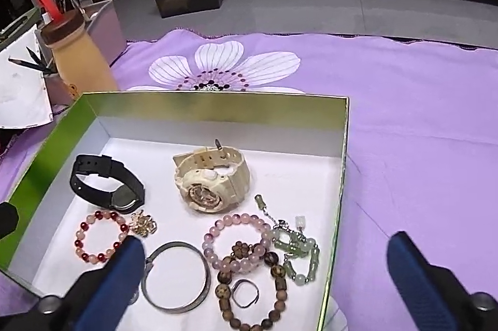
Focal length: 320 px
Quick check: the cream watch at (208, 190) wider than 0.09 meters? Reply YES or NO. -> NO
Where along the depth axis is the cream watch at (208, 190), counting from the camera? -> 0.256 meters
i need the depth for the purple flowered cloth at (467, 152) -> 0.278 meters
